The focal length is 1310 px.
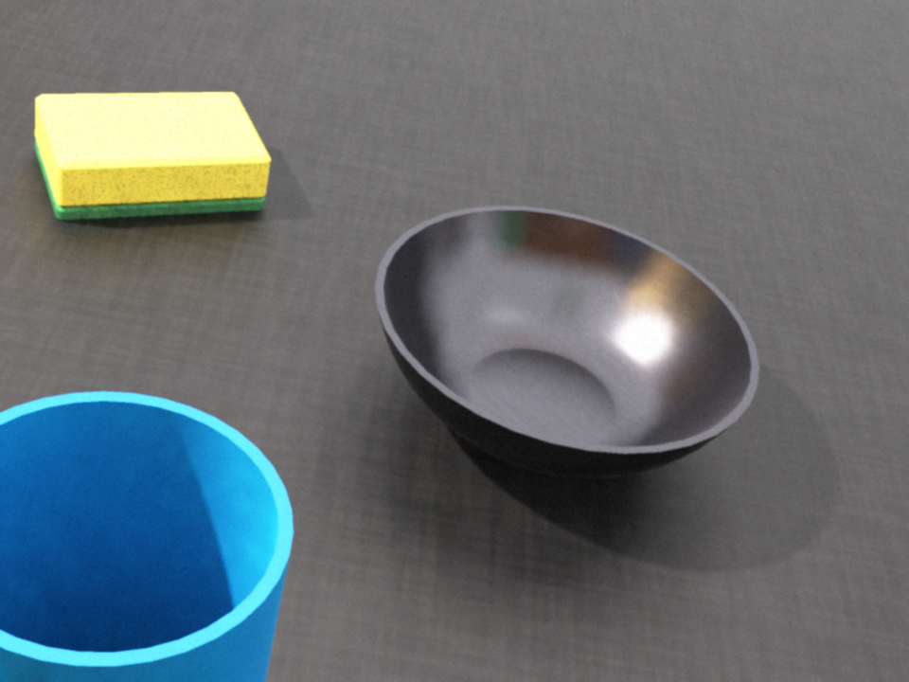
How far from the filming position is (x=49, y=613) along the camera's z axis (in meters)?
0.33

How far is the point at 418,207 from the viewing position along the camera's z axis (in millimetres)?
597

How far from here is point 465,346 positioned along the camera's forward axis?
51.6 centimetres

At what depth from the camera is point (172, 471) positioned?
1.004 feet

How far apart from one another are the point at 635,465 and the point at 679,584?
4.6cm

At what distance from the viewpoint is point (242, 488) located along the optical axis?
0.29 metres

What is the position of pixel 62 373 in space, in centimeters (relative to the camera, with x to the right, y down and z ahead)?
(-13.9, 1.2, 46.3)

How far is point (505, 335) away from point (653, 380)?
0.203 ft

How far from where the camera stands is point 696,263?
1.998 ft

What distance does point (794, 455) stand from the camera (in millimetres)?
513

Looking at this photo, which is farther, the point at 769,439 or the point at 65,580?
the point at 769,439

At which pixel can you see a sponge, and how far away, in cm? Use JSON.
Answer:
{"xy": [149, 154], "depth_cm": 53.5}

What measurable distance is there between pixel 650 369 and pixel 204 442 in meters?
0.26

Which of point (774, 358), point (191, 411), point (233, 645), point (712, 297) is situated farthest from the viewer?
point (774, 358)

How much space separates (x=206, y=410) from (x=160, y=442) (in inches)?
6.42

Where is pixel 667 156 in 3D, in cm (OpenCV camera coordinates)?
(11.2, -9.7, 68.7)

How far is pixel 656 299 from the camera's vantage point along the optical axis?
1.729ft

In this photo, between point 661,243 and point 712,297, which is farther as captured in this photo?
point 661,243
